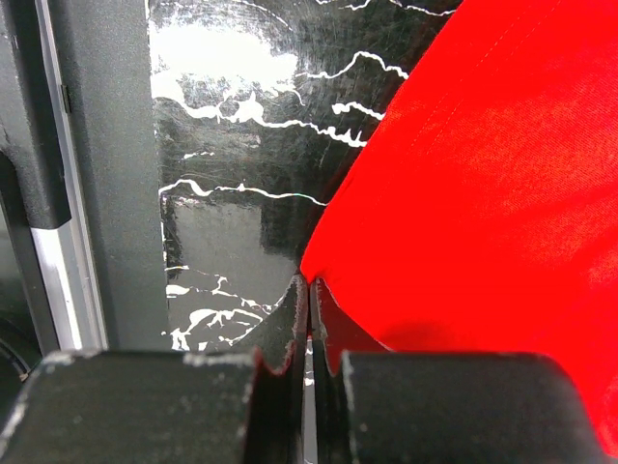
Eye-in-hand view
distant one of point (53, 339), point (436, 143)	Point (53, 339).
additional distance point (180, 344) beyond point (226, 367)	0.148 m.
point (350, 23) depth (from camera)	0.121 m.
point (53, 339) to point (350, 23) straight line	0.188 m.
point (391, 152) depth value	0.137 m.
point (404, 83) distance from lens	0.128 m.
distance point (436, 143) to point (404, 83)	0.024 m.
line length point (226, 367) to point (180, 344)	0.163 m.
